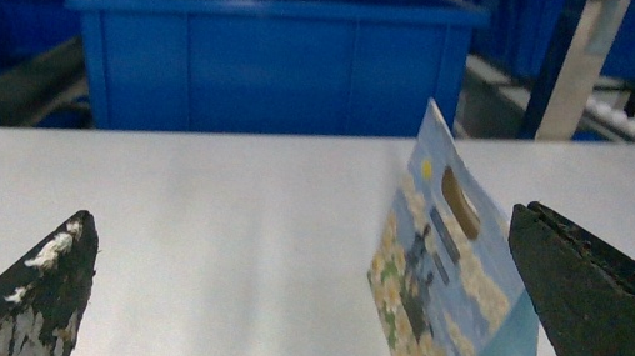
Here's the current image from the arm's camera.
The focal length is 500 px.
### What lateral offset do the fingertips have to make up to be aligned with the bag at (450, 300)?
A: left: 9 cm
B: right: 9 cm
B

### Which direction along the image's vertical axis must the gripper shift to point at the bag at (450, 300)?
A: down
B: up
A

